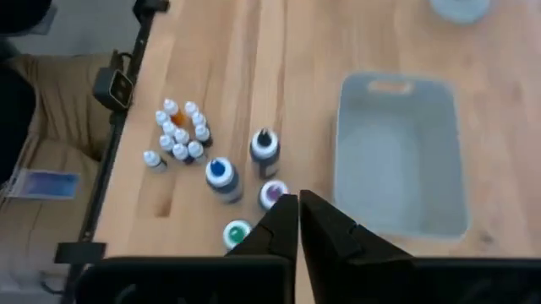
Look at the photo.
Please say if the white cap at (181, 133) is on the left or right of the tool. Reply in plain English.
For the white cap at (181, 133), it's left.

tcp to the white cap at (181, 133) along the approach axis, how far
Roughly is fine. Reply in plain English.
0.24m forward.

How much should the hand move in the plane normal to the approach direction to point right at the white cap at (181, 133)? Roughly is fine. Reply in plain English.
Move 0.13m left and 0.04m down.

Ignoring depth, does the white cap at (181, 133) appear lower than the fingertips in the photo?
No.

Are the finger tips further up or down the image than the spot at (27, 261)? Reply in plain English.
The finger tips are further up in the image.

